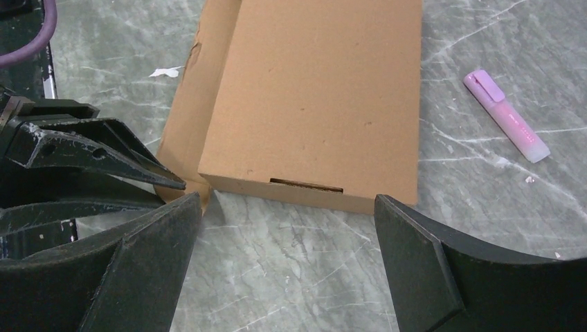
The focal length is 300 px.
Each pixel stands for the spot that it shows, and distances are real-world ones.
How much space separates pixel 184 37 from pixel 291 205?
24.1cm

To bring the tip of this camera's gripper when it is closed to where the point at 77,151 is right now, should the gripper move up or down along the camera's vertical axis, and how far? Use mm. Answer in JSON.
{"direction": "up", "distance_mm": 27}

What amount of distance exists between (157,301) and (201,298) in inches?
7.45

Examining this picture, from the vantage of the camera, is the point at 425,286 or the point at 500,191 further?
the point at 500,191

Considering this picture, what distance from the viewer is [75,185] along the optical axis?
0.657 ft

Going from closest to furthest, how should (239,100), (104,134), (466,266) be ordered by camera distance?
(466,266) → (104,134) → (239,100)

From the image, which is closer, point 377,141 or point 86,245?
point 86,245

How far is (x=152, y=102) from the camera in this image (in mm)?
333

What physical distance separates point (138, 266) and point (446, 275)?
89 mm

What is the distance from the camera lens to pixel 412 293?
0.101 meters

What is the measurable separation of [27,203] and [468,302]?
0.227 meters

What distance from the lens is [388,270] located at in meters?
0.127

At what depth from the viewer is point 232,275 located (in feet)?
0.919

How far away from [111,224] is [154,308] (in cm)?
23.2

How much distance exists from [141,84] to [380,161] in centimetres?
27.7

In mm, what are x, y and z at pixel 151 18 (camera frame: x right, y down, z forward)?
(-183, -181, 369)

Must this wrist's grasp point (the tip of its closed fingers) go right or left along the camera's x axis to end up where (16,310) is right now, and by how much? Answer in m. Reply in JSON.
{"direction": "left", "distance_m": 0.046}

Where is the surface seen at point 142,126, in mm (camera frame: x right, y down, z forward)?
(-170, -42, 324)

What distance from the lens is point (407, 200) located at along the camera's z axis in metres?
0.241

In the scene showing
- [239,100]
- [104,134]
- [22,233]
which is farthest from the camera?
[22,233]

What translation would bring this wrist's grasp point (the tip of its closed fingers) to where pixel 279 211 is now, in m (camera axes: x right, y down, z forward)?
(-0.014, 0.028, 0.150)

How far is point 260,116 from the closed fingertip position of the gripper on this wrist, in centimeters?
13.0

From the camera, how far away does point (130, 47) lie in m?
0.355

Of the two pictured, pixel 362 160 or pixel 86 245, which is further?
pixel 362 160

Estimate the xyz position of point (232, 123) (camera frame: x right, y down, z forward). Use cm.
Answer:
(-5.7, -3.5, 25.9)

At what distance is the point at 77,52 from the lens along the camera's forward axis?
0.352 metres

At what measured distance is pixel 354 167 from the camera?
9.79 inches
